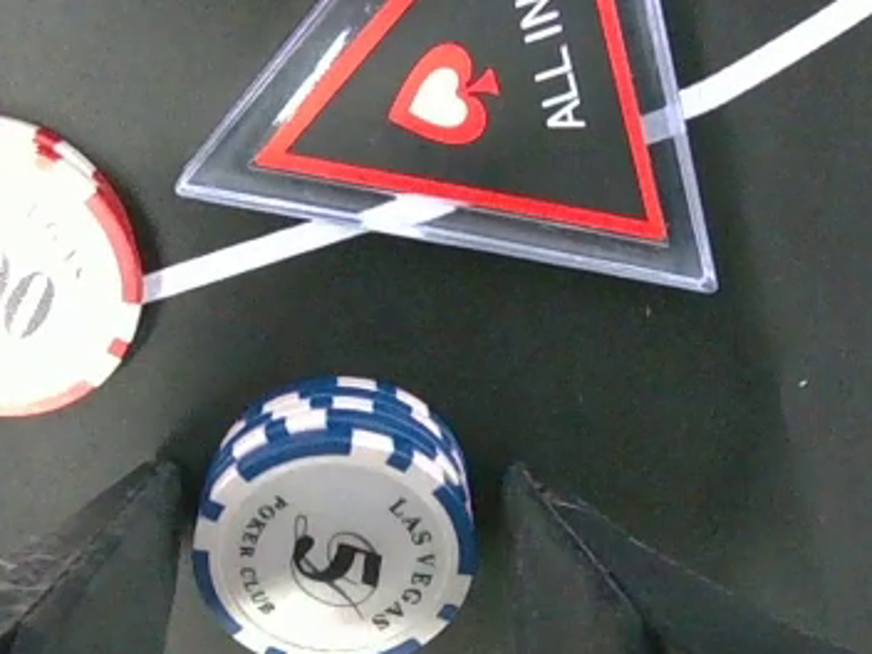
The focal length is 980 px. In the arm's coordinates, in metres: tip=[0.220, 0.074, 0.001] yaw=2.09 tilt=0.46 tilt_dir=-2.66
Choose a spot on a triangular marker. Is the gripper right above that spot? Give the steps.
Triangular marker: pixel (464, 70)
Going straight down, the gripper lands at: (339, 485)
Error right in the image ~ 0.016 m
Error up in the image ~ 0.062 m
Image right, in the arm's axes = (cos(yaw), sin(yaw)) = (cos(2.09), sin(2.09)) = (-0.496, 0.868)
Image up, in the arm's axes = (-sin(yaw), cos(yaw)) = (-0.868, -0.496)
Move = error right * image right + error up * image up = 0.016 * (-0.496, 0.868) + 0.062 * (-0.868, -0.496) = (-0.062, -0.017) m
Target = tip + move = (0.220, 0.074) + (-0.062, -0.017) = (0.158, 0.057) m
Distance to move = sqrt((-0.062)**2 + (-0.017)**2) = 0.064 m
Lined up (within 0.02 m)? 0.064 >= 0.02, so no
